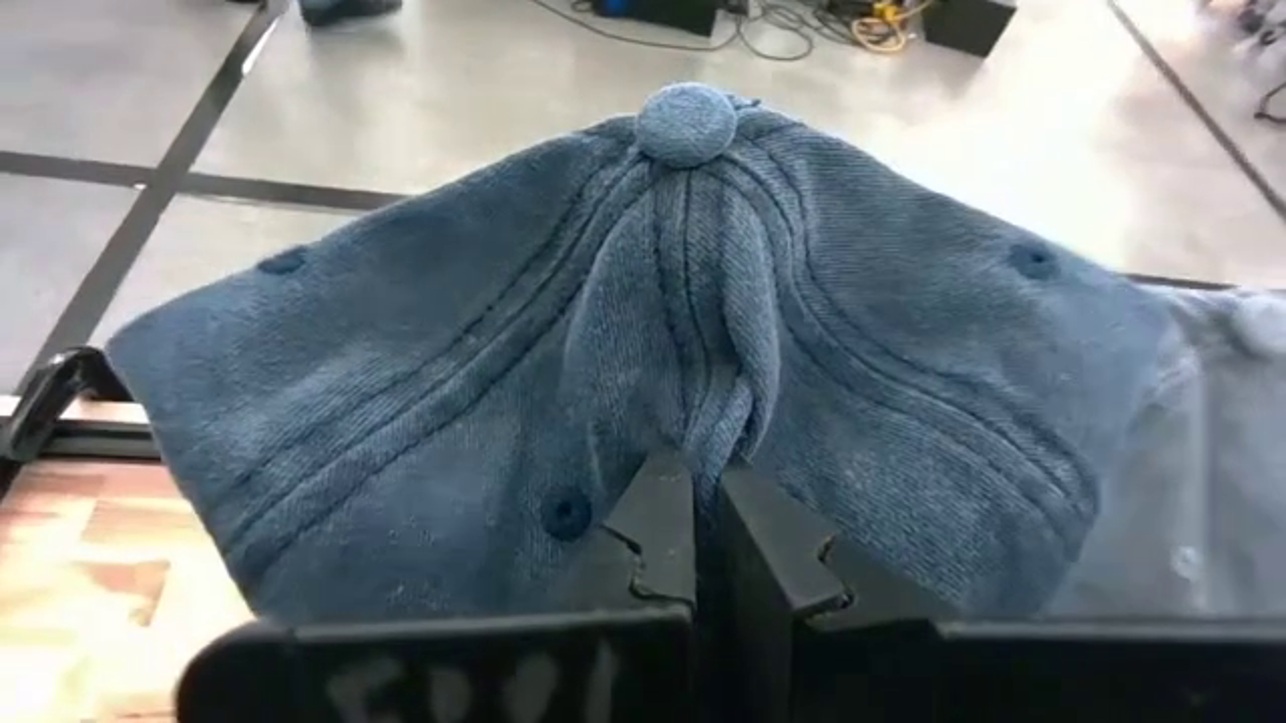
Question: How wide is the top button at [686, 123], for grasping purposes?
Answer: 18 mm.

Question: depth from camera for the grey-blue cap
Answer: 110 mm.

